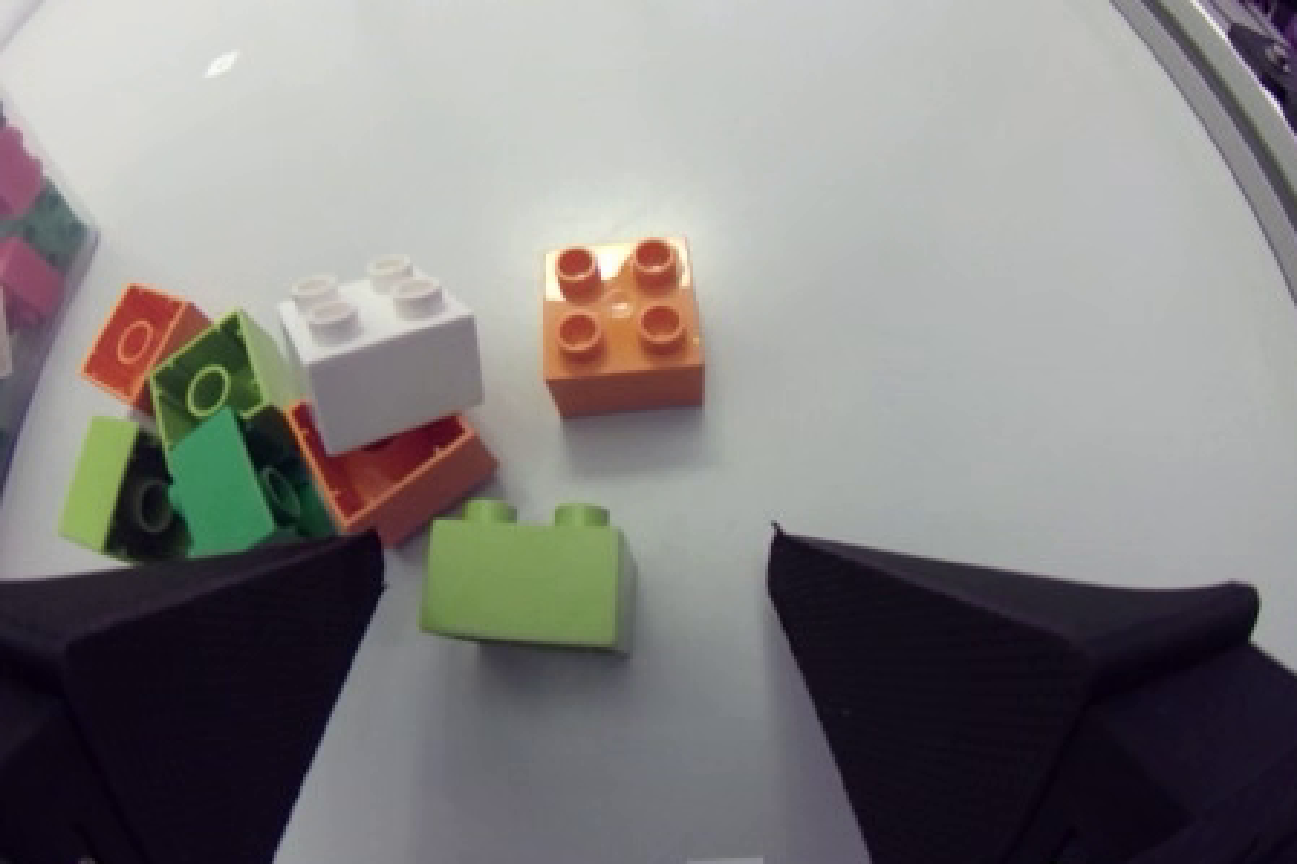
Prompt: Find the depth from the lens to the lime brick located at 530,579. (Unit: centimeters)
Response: 9.8 centimeters

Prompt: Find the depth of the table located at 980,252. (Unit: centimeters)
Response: 14.5 centimeters

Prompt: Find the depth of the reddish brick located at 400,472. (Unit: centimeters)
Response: 12.6 centimeters

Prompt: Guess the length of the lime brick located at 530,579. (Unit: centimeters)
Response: 3.3 centimeters

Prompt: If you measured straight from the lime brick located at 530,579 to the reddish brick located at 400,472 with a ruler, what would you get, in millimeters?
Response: 41 millimeters

